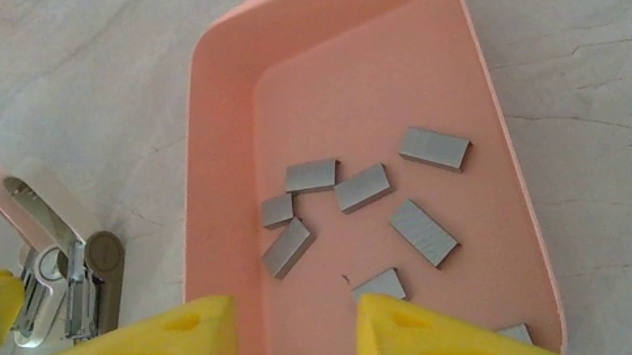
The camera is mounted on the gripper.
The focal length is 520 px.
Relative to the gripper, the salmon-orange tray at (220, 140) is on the left.
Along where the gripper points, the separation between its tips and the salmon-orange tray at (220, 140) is 15.2 cm.
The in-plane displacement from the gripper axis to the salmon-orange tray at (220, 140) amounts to 3.4 cm left and 4.3 cm down.
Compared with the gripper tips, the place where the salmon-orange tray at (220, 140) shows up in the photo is higher.
